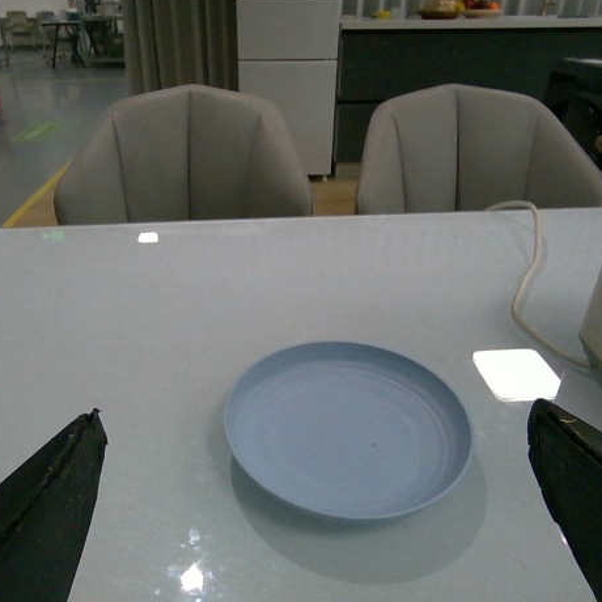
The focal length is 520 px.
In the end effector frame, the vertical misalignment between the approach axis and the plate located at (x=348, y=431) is 247mm down.
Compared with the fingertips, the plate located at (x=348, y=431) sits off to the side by 70mm to the right.
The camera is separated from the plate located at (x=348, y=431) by 435mm.
